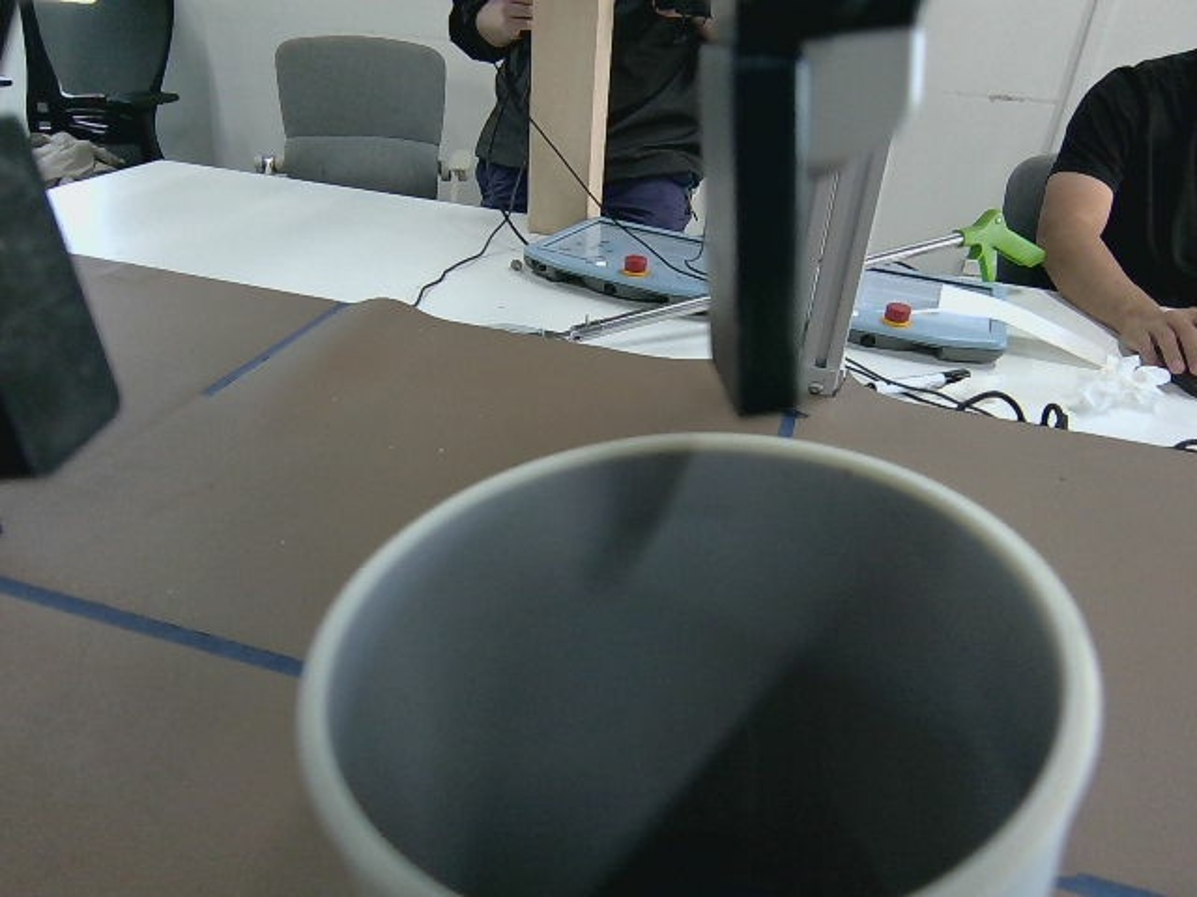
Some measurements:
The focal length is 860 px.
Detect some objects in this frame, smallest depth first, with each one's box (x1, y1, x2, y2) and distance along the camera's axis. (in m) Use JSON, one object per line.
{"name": "white cup", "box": [299, 434, 1102, 897], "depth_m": 0.135}
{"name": "crumpled white tissue", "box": [1070, 355, 1171, 413], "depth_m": 0.925}
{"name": "gray office chair", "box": [997, 153, 1055, 288], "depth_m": 1.433}

